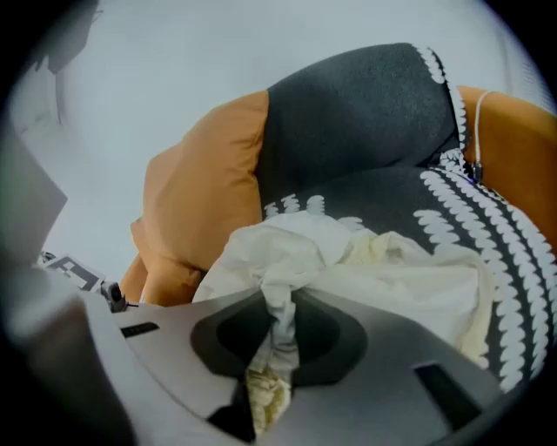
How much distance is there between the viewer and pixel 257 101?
225 mm

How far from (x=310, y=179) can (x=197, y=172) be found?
253mm

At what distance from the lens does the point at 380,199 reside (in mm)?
199

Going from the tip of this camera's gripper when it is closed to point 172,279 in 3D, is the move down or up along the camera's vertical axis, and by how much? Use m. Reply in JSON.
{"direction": "down", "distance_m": 0.069}

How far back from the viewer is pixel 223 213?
0.223 m

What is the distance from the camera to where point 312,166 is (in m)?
0.300

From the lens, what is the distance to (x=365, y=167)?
0.856 feet

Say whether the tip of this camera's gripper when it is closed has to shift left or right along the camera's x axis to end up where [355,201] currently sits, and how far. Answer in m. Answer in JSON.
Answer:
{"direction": "right", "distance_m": 0.152}

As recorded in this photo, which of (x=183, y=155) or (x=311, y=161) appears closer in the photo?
(x=183, y=155)

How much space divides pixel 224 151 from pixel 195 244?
18.6cm

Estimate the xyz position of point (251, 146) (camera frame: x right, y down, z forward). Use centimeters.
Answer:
(-5.6, -14.7, 23.5)

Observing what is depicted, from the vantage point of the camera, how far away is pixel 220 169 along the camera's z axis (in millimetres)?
211

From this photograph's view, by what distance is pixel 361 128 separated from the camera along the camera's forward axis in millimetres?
218

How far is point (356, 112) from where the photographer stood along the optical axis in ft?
0.672

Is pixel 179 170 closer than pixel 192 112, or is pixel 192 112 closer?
pixel 179 170

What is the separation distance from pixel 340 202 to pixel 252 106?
0.275 meters

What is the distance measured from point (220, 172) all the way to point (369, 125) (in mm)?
315

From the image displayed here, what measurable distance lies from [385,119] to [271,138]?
257 mm

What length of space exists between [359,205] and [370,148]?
141mm

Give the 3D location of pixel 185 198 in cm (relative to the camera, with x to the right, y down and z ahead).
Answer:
(-18.0, -4.5, 21.9)

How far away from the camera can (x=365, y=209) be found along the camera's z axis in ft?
0.682

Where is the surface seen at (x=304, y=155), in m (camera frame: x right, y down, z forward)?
(0.058, -0.157, 0.289)

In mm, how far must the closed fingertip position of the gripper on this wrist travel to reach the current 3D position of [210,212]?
177

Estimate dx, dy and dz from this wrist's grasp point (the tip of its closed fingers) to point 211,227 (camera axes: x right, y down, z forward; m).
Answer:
(-0.118, -0.042, 0.119)
